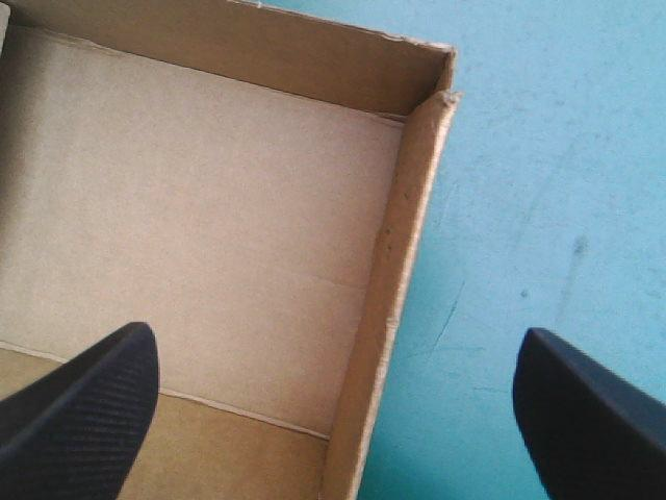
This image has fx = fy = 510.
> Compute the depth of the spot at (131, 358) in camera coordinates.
0.107 m.
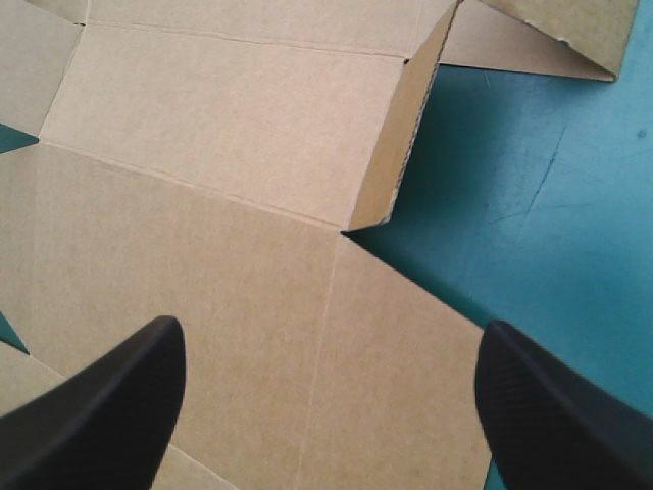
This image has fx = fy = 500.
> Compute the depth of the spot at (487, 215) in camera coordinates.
0.253 m.
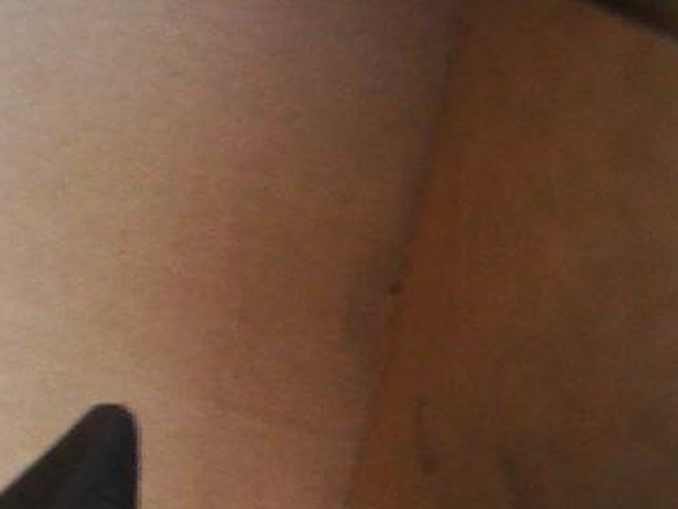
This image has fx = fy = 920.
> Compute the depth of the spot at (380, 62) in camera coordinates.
0.155 m.
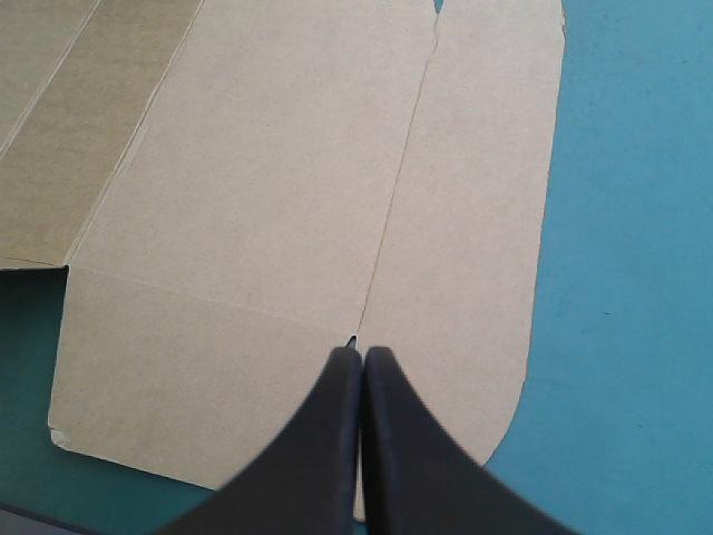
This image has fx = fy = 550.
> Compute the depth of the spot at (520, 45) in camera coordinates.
0.423 m.
